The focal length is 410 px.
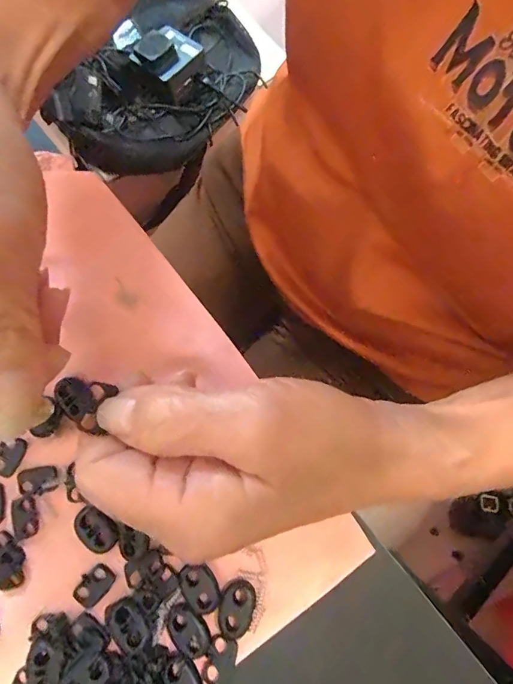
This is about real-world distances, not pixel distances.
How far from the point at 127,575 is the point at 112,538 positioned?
0.02 m

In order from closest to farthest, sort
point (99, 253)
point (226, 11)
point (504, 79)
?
1. point (504, 79)
2. point (99, 253)
3. point (226, 11)

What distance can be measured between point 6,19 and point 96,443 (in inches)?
6.16

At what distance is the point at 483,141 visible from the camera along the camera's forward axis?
0.18m

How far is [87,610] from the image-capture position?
17.9 cm

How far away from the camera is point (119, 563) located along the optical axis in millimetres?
182

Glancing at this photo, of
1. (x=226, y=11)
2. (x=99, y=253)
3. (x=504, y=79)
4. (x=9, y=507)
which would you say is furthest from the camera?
(x=226, y=11)

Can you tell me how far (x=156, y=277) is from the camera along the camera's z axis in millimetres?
214

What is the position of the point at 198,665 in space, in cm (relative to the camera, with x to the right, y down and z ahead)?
(-2.5, 13.8, 17.3)

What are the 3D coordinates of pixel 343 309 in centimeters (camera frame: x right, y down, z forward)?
(6.9, -2.6, 32.1)

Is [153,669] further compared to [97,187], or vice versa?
[97,187]

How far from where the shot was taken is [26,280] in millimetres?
126

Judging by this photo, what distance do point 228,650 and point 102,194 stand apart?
0.23 m

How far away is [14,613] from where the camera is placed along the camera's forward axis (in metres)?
0.18

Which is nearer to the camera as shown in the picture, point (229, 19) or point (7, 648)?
point (7, 648)

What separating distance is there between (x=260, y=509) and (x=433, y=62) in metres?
0.20

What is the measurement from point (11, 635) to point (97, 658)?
0.04m

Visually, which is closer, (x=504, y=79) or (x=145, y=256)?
(x=504, y=79)

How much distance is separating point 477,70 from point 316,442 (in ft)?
0.56

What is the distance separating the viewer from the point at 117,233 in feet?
0.71

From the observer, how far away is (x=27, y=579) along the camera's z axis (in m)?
0.18

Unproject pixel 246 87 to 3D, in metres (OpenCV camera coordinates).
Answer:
(-0.014, -0.351, 0.561)

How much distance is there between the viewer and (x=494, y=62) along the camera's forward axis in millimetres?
167
